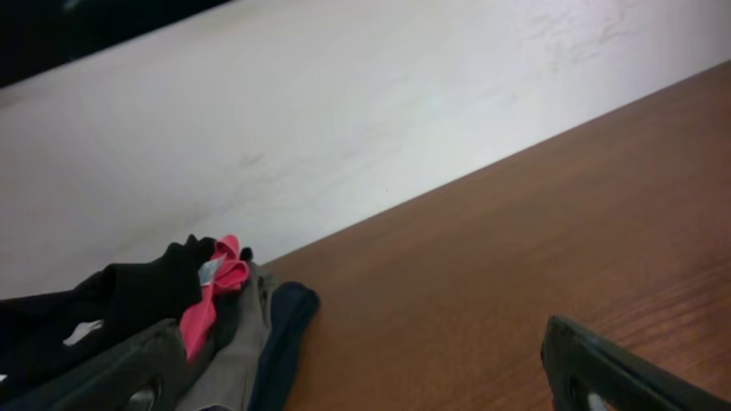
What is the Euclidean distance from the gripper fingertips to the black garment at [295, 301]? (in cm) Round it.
I estimate 36 centimeters.
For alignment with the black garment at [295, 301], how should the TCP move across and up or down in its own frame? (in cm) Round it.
It's 8 centimeters left and 22 centimeters down.
